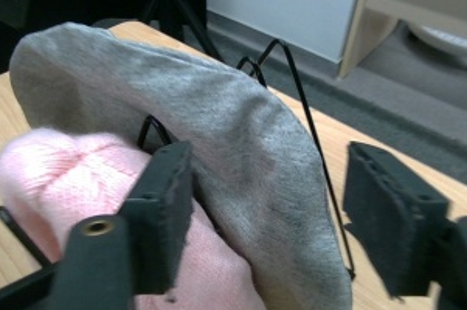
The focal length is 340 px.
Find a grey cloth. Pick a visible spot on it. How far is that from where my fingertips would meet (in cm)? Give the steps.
Where the fingertips would meet: at (266, 165), depth ≈ 11.2 cm
Grey cloth: at (93, 79), depth ≈ 14.1 cm
Ahead = object depth - fingertip depth = 14.1 - 11.2 = 2.9 cm
Right of the fingertips ≈ -7.0 cm
Down from the fingertips ≈ -3.4 cm
Total distance = √(ahead² + right² + down²) = √(2.9² + (-7.0)² + (-3.4)²) = 8.3 cm
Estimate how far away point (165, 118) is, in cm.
13.5
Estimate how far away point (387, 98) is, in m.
1.382
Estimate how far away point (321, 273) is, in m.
0.134
